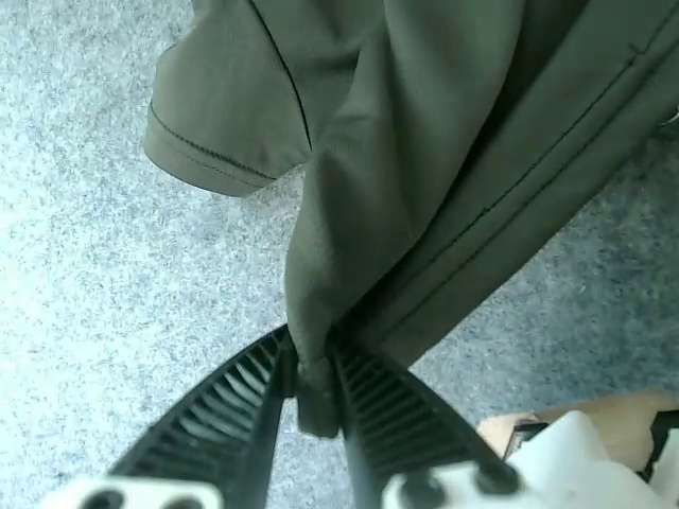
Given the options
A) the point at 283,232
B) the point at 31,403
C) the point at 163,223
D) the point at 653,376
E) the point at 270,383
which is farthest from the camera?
the point at 31,403

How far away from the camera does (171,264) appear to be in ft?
0.862

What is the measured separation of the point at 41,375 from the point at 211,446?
277 mm

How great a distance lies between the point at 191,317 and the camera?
0.262 meters

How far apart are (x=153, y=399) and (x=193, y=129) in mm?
159

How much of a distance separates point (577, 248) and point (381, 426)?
140mm

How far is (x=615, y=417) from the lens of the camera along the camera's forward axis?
0.199 m

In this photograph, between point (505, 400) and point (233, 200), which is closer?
point (505, 400)

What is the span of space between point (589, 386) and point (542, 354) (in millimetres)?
21

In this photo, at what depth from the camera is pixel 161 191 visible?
0.853 feet

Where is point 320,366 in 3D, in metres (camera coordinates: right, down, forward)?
(-0.004, 0.028, 0.123)

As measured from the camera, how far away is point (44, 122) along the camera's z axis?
284mm

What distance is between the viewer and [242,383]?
10.5cm

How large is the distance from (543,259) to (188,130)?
161 mm

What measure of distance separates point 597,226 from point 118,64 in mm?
251

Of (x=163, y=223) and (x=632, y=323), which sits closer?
(x=632, y=323)

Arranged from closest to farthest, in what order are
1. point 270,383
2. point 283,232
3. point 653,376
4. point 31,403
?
1. point 270,383
2. point 653,376
3. point 283,232
4. point 31,403

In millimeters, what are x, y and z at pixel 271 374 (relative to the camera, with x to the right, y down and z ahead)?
(-15, 27, 110)

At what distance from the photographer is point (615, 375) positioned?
0.193 m

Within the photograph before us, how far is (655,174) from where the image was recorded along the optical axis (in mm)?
184

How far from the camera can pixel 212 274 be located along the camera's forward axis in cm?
25.4

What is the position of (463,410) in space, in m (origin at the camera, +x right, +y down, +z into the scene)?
(0.055, 0.068, 0.210)

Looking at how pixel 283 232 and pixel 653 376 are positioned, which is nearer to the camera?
pixel 653 376
